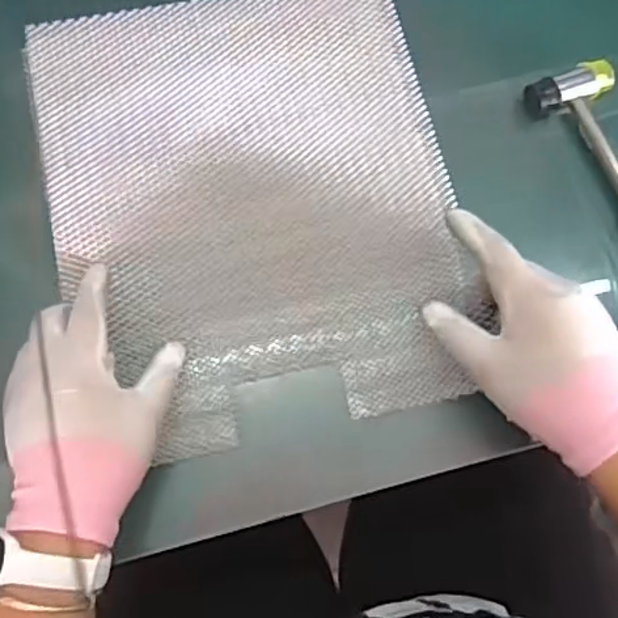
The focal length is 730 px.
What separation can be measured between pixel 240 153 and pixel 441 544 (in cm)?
41.2

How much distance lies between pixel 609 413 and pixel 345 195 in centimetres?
22.1

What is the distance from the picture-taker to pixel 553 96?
0.524m

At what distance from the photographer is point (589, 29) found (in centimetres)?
90.3

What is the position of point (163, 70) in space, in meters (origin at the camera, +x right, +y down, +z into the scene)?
(-0.110, -0.179, 0.529)

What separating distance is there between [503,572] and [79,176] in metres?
0.493

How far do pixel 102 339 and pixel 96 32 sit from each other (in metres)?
0.243

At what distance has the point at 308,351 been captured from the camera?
500 millimetres

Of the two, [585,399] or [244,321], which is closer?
[585,399]

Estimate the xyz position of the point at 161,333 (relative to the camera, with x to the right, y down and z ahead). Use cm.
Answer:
(-9.9, 1.6, 48.5)

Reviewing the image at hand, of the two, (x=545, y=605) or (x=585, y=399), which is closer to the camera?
(x=585, y=399)

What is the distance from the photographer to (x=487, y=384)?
45.4cm

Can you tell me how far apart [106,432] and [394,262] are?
22.2 cm

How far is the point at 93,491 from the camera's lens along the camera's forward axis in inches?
16.05

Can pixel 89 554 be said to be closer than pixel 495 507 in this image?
Yes

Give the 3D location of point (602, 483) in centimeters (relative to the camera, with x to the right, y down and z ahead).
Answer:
(16.0, 9.5, 42.4)

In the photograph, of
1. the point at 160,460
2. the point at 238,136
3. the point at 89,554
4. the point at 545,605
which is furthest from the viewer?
the point at 545,605

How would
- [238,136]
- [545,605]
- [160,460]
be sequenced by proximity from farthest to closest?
[545,605] → [238,136] → [160,460]

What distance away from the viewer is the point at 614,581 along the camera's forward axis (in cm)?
62.1

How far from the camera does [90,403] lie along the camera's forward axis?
41.9 cm

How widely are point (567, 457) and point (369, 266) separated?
17.2 centimetres

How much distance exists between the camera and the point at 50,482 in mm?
410

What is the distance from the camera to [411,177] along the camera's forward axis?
51.5 centimetres
